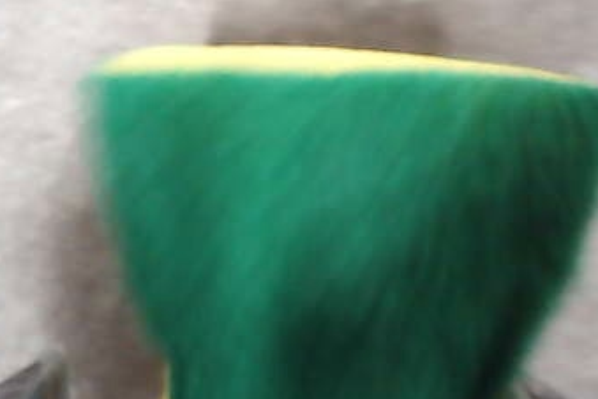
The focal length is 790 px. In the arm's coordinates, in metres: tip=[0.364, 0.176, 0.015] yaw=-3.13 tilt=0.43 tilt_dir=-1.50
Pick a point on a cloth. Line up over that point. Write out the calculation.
Cloth: at (348, 331)
Where the gripper would land: (272, 373)
Offset right in the picture ≈ 0.010 m
Offset up in the picture ≈ 0.010 m
Picture right, in the arm's axes = (cos(yaw), sin(yaw)) = (cos(-3.13), sin(-3.13)) = (-1.000, -0.012)
Picture up, in the arm's axes = (-sin(yaw), cos(yaw)) = (0.012, -1.000)
Move = offset right · picture right + offset up · picture up = 0.010 · (-1.000, -0.012) + 0.010 · (0.012, -1.000) = (-0.010, -0.010) m
Goal = tip + move = (0.364, 0.176) + (-0.010, -0.010) = (0.354, 0.166) m
Distance to move = √((-0.010)² + (-0.010)²) = 0.014 m
Lined up already (within 0.02 m)? 0.014 < 0.02, so yes
